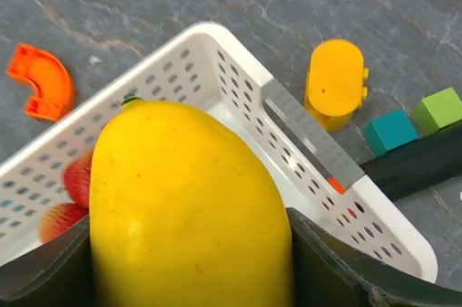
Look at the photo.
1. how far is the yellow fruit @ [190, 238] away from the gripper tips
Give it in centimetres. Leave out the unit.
4.8
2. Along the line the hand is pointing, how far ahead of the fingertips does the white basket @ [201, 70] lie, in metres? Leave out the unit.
0.161
